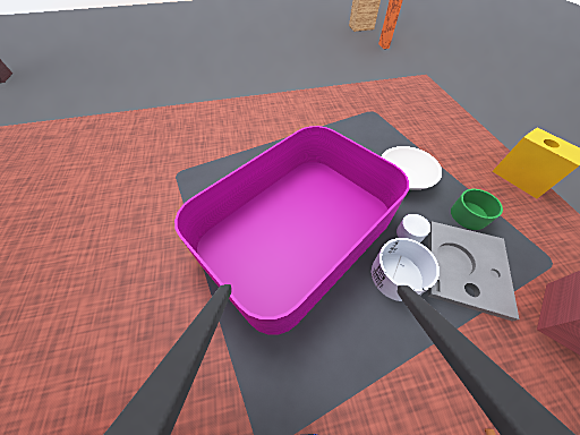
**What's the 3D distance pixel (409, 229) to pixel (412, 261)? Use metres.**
0.044 m

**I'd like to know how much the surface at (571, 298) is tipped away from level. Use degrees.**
90°

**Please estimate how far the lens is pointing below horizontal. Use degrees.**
55°

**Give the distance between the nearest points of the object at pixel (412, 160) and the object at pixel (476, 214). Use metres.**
0.037 m

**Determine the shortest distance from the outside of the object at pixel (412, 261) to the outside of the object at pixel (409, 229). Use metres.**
0.020 m

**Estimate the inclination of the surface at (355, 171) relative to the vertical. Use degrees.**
0°

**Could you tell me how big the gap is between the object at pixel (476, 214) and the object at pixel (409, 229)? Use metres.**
0.061 m

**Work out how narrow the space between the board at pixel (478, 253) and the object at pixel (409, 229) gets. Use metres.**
0.008 m

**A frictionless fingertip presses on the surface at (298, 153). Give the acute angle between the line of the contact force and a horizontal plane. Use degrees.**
0°

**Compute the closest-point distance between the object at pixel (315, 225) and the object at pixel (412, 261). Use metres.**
0.017 m

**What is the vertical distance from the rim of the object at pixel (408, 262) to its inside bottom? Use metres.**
0.039 m

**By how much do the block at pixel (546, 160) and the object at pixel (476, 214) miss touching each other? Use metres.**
0.094 m

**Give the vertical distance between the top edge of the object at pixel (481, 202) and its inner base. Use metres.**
0.028 m

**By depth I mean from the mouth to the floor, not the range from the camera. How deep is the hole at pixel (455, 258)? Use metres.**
0.007 m

